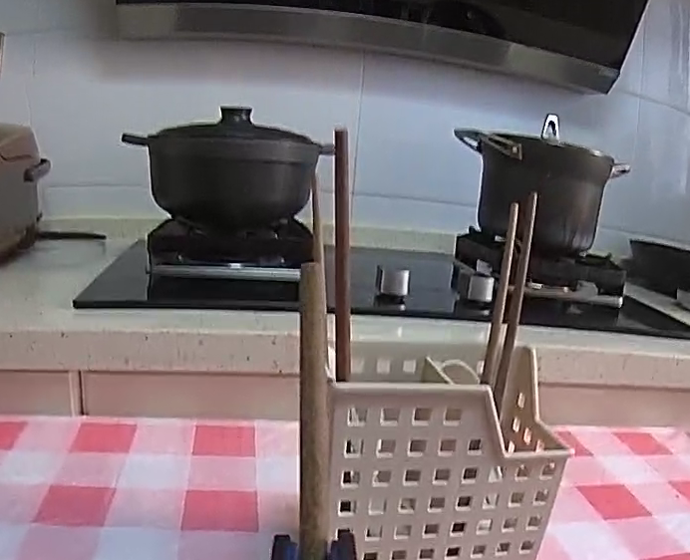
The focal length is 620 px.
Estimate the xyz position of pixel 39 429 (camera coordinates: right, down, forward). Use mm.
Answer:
(-290, 132, 519)

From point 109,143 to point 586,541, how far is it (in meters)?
0.993

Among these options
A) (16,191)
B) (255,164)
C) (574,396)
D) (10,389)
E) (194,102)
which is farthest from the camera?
(194,102)

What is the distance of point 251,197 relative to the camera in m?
0.763

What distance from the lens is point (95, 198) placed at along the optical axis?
3.506 feet

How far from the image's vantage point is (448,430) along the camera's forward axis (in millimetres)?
308

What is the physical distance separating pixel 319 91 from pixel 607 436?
2.551ft

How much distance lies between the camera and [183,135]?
2.443ft

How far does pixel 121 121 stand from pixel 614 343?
2.908 ft

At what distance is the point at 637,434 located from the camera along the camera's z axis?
24.98 inches

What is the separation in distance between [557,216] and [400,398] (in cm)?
62.1

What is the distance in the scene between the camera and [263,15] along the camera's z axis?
37.68 inches

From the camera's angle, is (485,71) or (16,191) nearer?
(16,191)

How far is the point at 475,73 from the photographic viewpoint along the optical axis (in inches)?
44.81

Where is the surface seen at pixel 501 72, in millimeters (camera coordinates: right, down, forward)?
(303, -418, 1142)

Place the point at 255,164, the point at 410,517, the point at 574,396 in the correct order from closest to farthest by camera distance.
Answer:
the point at 410,517
the point at 574,396
the point at 255,164

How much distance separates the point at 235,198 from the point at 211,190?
3.1 cm

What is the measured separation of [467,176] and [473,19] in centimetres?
31.6

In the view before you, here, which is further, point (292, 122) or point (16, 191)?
point (292, 122)

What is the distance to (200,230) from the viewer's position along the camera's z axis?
77.4 cm

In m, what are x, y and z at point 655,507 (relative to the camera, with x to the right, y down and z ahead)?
(0.281, 0.189, 0.472)

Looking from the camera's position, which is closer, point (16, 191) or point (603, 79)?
point (16, 191)

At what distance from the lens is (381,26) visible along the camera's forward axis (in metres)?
0.993
